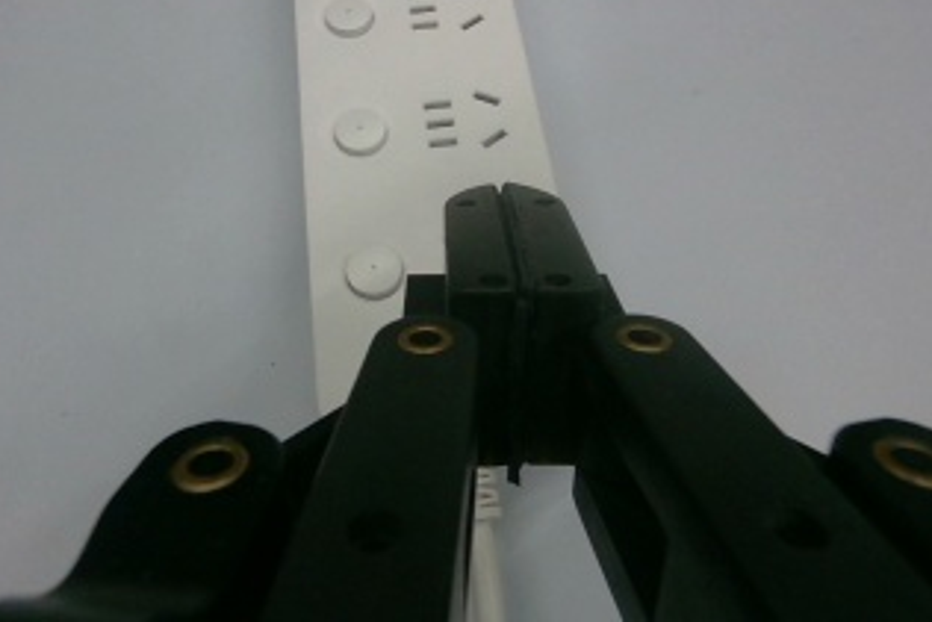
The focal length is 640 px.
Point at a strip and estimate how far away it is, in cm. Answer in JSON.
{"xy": [420, 78], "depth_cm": 18.8}
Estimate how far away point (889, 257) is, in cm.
19.8
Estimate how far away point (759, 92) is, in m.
0.22
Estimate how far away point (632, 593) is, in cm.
7.0
